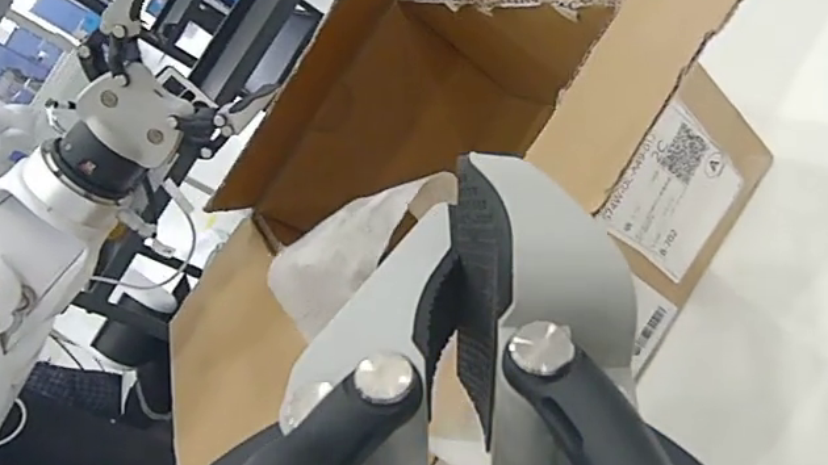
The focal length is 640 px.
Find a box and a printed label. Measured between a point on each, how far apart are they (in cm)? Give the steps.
Box: pixel (529, 5), depth ≈ 39.0 cm
Printed label: pixel (680, 184), depth ≈ 35.0 cm
Gap across the image ≈ 13.5 cm
Depth gap = 39.0 - 35.0 = 4.0 cm
Distance = √(gap across the image² + depth gap²) = √(13.5² + 4.0²) = 14.1 cm
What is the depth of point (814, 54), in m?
0.400
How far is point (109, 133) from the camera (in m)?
0.446
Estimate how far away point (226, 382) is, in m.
0.393
